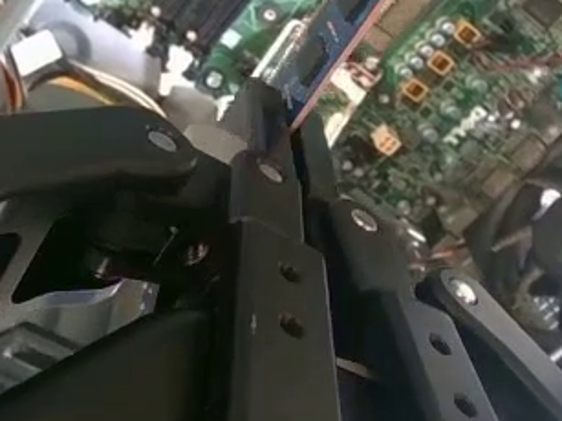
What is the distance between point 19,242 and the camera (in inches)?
3.58

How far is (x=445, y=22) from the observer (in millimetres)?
341

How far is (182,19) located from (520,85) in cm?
17.5

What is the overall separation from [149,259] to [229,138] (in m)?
0.033

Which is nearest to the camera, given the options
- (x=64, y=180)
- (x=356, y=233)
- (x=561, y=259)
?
(x=64, y=180)

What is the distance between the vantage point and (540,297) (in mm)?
305

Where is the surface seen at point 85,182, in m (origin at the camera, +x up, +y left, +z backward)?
(0.004, 0.026, -0.094)

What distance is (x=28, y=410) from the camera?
0.066 m

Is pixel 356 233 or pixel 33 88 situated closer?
pixel 356 233

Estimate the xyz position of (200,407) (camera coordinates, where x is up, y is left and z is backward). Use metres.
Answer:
(-0.020, 0.008, -0.076)

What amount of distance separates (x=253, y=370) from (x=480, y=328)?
48 mm

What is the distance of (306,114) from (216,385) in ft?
0.265

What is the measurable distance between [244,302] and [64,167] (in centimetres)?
3.0

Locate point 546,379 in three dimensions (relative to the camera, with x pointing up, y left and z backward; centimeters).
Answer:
(-2.3, -3.7, -10.4)

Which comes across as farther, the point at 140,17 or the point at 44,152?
the point at 140,17

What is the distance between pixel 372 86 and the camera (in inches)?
14.35

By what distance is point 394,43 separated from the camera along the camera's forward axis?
35.1 centimetres

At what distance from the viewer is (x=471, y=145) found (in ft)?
1.280

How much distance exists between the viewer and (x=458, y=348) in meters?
0.093

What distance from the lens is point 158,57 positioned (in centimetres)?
32.8

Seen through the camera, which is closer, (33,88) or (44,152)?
(44,152)

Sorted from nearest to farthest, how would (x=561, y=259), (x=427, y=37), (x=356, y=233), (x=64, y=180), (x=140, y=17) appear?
(x=64, y=180), (x=356, y=233), (x=561, y=259), (x=140, y=17), (x=427, y=37)
